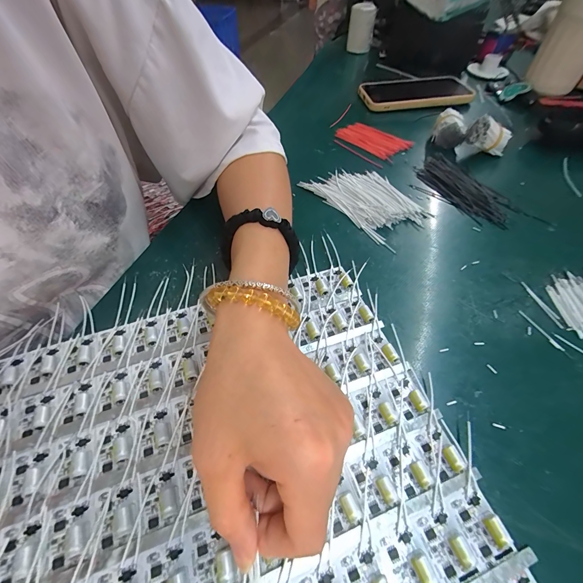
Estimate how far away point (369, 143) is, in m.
0.39
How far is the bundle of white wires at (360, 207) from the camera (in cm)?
31.9
